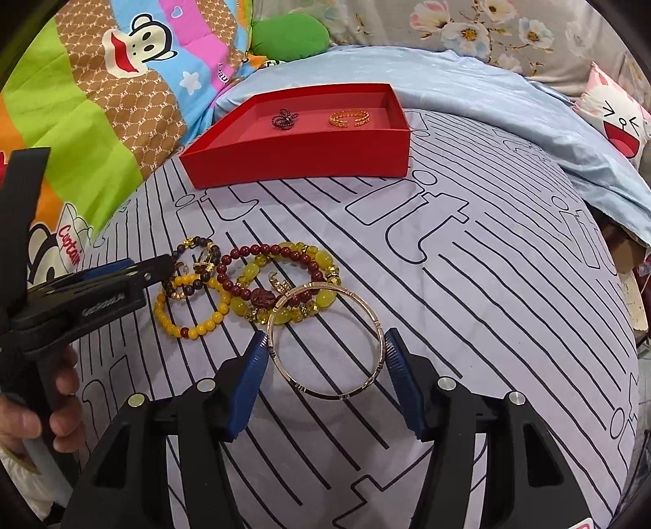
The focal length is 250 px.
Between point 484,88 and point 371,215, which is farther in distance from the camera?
point 484,88

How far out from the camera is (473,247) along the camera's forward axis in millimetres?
167

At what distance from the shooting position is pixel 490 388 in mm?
110

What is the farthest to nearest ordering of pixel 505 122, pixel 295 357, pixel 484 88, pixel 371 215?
pixel 484 88
pixel 505 122
pixel 371 215
pixel 295 357

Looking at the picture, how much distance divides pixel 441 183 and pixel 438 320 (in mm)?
144

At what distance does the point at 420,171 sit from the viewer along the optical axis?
22.8 cm

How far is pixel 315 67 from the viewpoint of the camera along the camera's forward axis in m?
0.521

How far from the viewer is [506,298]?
139 millimetres

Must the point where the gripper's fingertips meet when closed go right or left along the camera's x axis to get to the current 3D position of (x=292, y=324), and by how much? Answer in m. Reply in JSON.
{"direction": "left", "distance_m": 0.022}

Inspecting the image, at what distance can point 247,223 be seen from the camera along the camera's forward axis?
8.26 inches

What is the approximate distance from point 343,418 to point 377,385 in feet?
0.083

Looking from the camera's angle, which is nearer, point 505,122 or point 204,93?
point 505,122

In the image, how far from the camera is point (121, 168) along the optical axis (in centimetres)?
28.1

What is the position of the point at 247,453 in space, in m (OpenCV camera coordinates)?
(-0.043, 0.097, 0.107)

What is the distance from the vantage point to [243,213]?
218 mm

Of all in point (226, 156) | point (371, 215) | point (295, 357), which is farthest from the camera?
point (226, 156)

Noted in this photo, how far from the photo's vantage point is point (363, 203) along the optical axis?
20.6 cm

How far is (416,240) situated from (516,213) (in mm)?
116

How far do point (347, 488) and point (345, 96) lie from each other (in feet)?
1.570

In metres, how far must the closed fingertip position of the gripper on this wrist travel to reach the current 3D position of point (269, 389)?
0.044

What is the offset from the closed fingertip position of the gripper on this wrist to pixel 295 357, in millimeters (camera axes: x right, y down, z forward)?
(-19, 12, 10)

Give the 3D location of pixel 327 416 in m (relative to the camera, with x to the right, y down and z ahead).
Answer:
(0.000, 0.075, 0.117)

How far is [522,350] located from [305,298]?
0.476ft

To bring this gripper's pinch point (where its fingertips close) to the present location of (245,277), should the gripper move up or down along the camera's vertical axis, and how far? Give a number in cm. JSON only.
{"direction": "up", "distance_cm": 3.4}

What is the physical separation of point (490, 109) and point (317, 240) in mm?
405

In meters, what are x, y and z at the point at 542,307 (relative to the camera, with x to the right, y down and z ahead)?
(0.154, 0.024, 0.129)

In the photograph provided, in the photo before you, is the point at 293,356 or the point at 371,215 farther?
the point at 371,215
